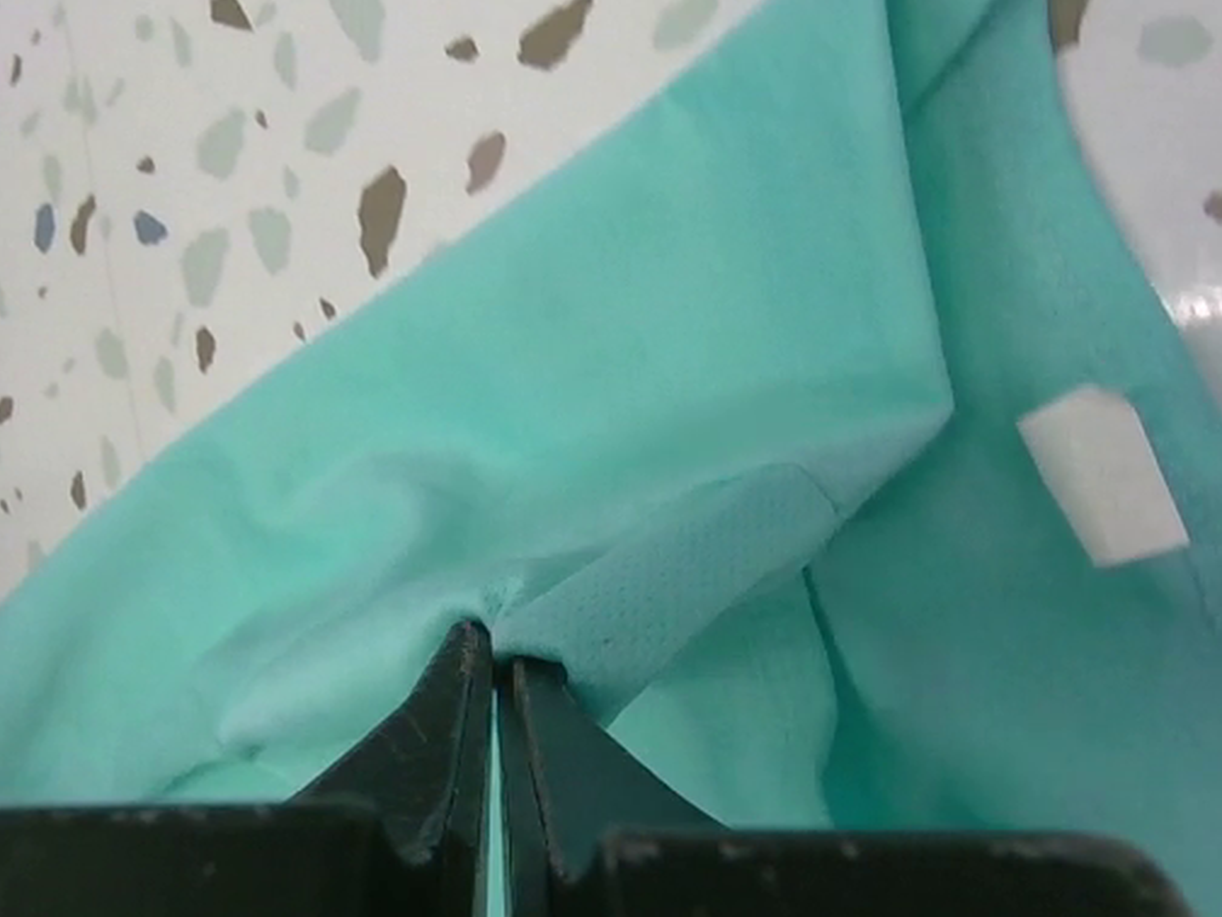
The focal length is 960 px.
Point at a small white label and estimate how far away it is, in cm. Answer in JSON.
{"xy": [1092, 447], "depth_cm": 14.7}
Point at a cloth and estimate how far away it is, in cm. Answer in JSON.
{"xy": [682, 428], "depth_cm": 18.7}
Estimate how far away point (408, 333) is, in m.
0.222
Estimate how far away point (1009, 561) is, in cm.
15.8
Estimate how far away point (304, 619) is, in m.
0.247
